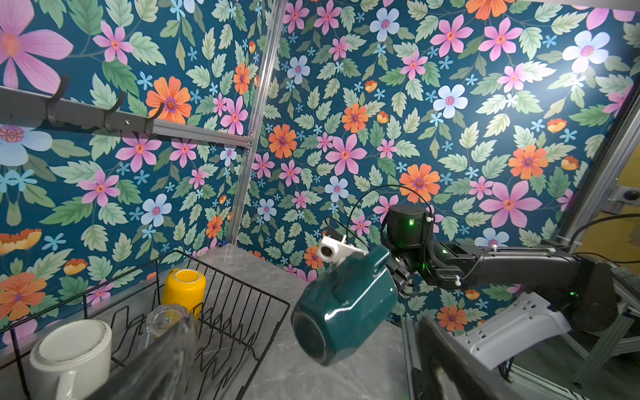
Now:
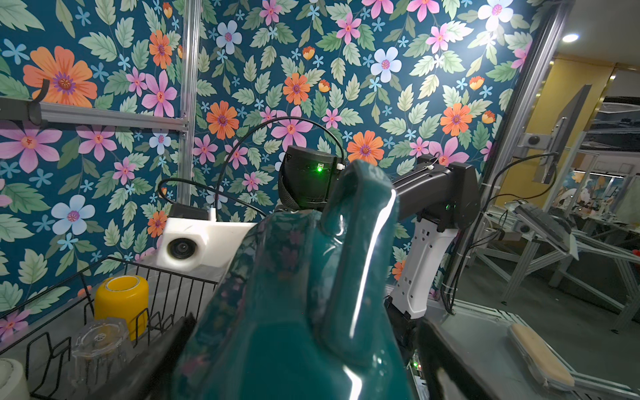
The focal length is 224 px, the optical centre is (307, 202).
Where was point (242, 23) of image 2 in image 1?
[312, 58]
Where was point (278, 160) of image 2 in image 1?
[329, 183]
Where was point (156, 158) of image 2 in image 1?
[223, 169]
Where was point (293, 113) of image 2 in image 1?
[349, 140]
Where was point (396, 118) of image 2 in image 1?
[457, 155]
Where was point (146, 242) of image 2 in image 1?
[203, 242]
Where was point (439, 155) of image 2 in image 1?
[505, 198]
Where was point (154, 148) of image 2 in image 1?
[223, 160]
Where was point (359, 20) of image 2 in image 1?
[425, 58]
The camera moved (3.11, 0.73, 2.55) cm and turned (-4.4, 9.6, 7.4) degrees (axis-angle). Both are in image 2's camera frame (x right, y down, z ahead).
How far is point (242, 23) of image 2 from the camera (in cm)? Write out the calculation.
In image 1: (312, 58)
Lens distortion: small, but non-square pixels can throw off triangulation
Estimated depth ≈ 69.5 cm
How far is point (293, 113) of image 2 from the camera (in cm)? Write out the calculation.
In image 1: (349, 140)
Lens distortion: small
Without the rotation = (349, 140) rotated by (4.4, -9.6, -7.4) degrees = (302, 120)
Parallax in x = 302 − 293 = 9 px, too small to triangulate
Estimated depth ≈ 74.1 cm
